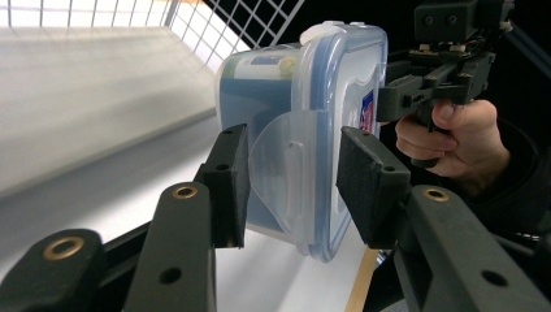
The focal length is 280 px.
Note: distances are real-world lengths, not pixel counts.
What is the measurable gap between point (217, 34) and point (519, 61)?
1097 millimetres

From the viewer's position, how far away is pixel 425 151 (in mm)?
261

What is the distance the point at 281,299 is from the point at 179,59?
1.034ft

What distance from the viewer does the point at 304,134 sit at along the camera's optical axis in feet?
0.38

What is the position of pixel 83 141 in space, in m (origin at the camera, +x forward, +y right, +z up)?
(0.231, -0.159, 0.013)

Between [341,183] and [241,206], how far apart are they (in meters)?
0.04

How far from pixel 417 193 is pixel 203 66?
374 millimetres

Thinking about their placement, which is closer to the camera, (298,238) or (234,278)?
(298,238)

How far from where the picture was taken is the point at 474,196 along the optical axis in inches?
11.73

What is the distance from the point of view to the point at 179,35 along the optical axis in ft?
1.41

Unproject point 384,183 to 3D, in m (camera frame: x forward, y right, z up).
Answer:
(0.078, 0.030, -0.008)

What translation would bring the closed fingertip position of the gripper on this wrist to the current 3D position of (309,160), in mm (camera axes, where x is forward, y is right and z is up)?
(8, 5, 0)

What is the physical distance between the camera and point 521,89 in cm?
102.4

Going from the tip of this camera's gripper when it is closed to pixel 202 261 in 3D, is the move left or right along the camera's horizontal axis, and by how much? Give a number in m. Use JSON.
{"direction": "left", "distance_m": 0.024}

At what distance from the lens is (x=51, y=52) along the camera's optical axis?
0.27m

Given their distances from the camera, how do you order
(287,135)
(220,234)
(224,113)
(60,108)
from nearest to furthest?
(220,234) < (287,135) < (224,113) < (60,108)

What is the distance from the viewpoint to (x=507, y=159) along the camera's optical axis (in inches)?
10.54

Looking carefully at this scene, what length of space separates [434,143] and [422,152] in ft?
0.05

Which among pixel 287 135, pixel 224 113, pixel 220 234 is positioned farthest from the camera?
pixel 224 113

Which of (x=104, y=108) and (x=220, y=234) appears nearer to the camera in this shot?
(x=220, y=234)

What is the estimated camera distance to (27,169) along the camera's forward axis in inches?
7.71

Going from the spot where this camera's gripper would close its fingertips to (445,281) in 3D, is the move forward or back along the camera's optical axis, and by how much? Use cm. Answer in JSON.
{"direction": "back", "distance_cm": 5.8}

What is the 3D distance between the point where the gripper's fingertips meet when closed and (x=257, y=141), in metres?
0.04

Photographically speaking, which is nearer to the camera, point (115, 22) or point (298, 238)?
point (298, 238)

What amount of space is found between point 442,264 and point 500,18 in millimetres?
237

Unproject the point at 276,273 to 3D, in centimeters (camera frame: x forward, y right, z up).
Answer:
(27.6, 0.0, -11.5)

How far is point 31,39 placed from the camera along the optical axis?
0.26m
